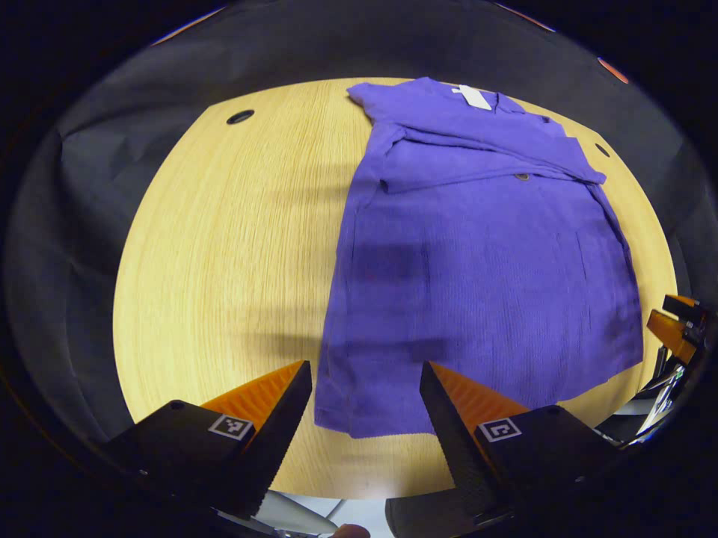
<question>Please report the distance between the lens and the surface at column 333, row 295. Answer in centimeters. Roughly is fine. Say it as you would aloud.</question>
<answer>twenty-one centimetres</answer>
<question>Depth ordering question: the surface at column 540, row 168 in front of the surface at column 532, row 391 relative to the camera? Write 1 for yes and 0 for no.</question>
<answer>0</answer>
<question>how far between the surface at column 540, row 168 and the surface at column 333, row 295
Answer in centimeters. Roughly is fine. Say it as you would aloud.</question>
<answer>thirty-five centimetres</answer>
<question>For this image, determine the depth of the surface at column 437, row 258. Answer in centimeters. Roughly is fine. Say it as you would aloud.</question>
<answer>twenty-one centimetres</answer>
